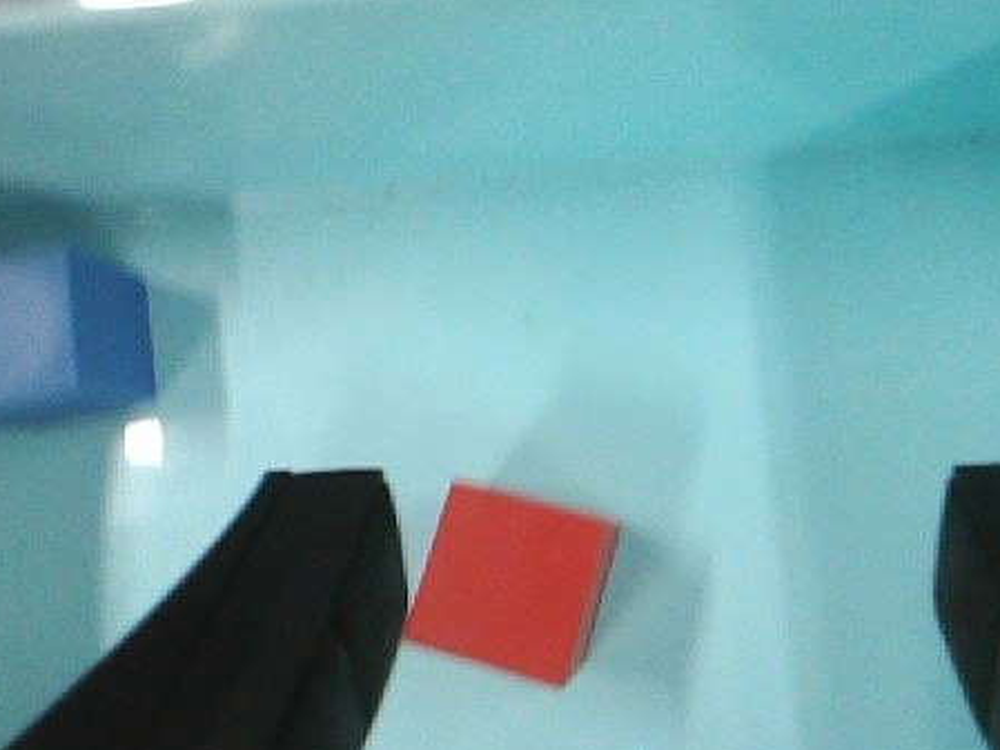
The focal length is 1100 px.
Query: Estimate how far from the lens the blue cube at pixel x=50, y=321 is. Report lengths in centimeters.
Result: Approximately 25.5 centimeters.
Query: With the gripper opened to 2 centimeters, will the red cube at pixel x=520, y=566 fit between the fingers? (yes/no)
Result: no
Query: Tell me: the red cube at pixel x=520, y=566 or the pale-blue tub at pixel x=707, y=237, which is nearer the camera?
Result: The red cube.
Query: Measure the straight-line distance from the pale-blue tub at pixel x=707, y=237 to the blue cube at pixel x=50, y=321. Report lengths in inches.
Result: Roughly 6.2 inches in a straight line.
